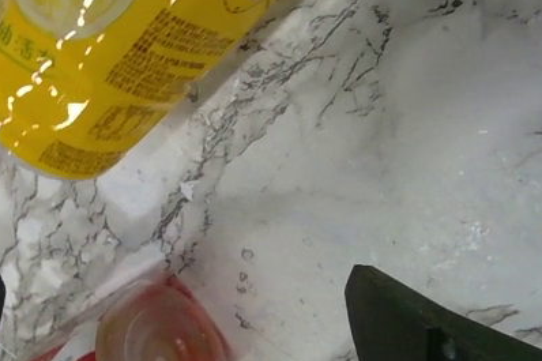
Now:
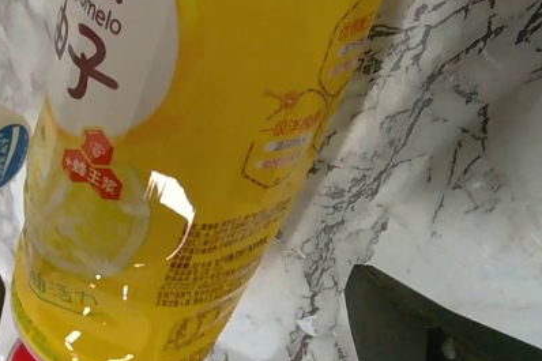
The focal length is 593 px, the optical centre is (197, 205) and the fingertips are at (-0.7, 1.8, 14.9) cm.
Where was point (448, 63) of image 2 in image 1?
out of view
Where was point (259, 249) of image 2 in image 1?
[195, 73]
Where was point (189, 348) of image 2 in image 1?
[105, 144]
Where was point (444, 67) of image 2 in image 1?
out of view
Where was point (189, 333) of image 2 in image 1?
[113, 127]
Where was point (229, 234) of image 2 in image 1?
[185, 40]
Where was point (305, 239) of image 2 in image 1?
[215, 107]
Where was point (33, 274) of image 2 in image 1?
[2, 26]
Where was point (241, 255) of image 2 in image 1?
[184, 66]
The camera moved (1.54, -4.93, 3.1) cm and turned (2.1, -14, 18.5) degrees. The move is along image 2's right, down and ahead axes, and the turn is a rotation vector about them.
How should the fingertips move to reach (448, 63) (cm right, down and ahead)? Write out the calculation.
Same point in image 1: out of view, so can't triangulate
Estimated depth ~ 13.9 cm
Right of the camera = (x - centre x) * depth / focal length = (448 - 197) * 13.9 / 593 = 5.9 cm
Down from the camera = (y - centre y) * depth / focal length = (63 - 205) * 13.9 / 593 = -3.3 cm
Offset = (right, down, depth) - fingertips = (5.9, -3.3, 13.9) - (-0.7, 1.8, 14.9) = (6.6, -5.1, -1.0) cm
Between the fingers? no
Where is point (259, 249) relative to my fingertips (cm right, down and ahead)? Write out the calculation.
Same point in image 1: (195, 73)
Lens distortion: small
Corrected for the turn = (195, 73) rotated by (-2.1, 14, -18.5) degrees = (300, 77)
Shift in y = 77 - 249 = -172 px
Pixels from centre = 77 - 205 = -128 px
Depth = (focal length * move down - pixels from centre * move ahead) / shift = (593 * (-4.93) - (-128) * 3.1) / (-172) = (-2923.49 - (-396.8)) / (-172) = -2526.69 / (-172) = 14.7 cm
Right of the camera = (x - centre x) * depth / focal length = (259 - 197) * 14.7 / 593 = 1.5 cm
Down from the camera = (y - centre y) * depth / focal length = (249 - 205) * 14.7 / 593 = 1.1 cm
Offset = (right, down, depth) - fingertips = (1.5, 1.1, 14.7) - (-0.7, 1.8, 14.9) = (2.2, -0.7, -0.2) cm
Between the fingers? maybe
